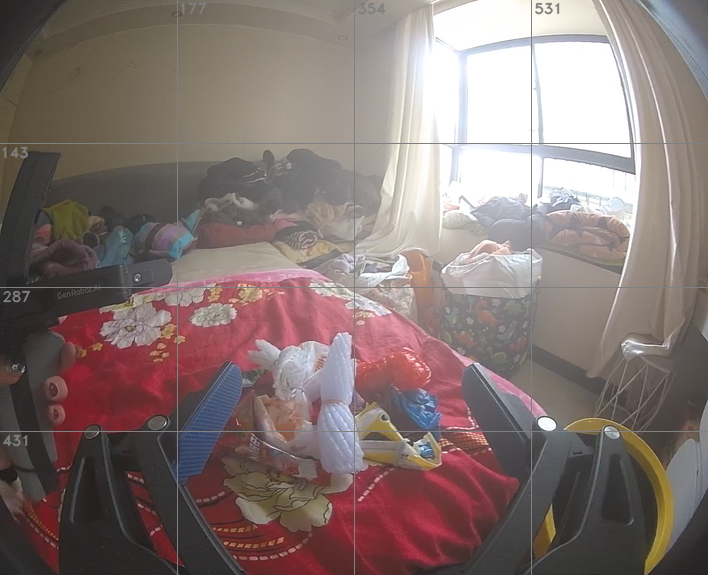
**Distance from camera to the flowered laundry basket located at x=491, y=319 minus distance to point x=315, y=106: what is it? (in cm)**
Looks like -112.8 cm.

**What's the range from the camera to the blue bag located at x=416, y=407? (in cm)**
It's 28.4 cm away.

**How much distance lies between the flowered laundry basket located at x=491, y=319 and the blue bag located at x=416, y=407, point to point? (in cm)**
Around 96.5 cm.

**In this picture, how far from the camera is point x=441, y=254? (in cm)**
It's roughly 180.2 cm from the lens.

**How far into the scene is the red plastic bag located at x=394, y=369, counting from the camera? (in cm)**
I'd say 30.7 cm.

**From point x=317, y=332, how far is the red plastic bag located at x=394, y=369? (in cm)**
About 19.8 cm.

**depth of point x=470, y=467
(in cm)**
Depth: 22.1 cm.

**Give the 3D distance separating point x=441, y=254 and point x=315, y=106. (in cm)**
My estimate is 189.0 cm.

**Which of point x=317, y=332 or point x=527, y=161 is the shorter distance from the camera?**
Point x=317, y=332 is nearer the lens.

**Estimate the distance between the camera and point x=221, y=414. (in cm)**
Approximately 8.6 cm.

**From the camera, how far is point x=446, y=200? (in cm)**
I'd say 184.1 cm.

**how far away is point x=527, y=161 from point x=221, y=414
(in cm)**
roughly 249.2 cm

